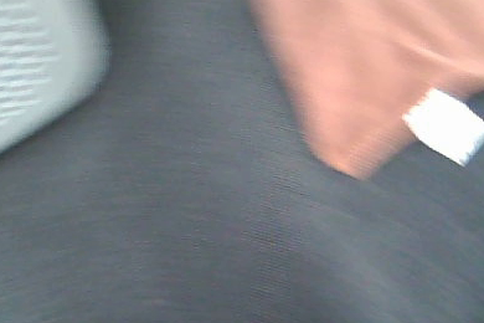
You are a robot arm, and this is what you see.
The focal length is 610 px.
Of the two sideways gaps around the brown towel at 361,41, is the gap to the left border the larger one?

Yes

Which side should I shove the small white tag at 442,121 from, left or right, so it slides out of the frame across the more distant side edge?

Right

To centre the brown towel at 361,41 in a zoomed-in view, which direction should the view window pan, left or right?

Right

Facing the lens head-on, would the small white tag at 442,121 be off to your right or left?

Left

